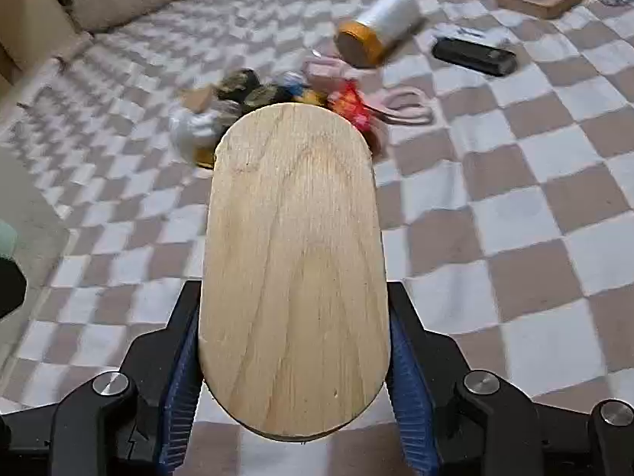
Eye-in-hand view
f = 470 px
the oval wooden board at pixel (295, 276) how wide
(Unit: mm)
Approximately 43 mm.
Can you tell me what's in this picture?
A robot gripper holds a light wooden piece with rounded ends above a checkered cloth, with a pile of small colourful items, a black object and a pair of pink-handled scissors behind it.
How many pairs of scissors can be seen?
There is one pair of scissors.
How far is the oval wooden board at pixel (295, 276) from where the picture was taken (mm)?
Approximately 106 mm.
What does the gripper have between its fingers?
A light wooden piece with rounded ends.
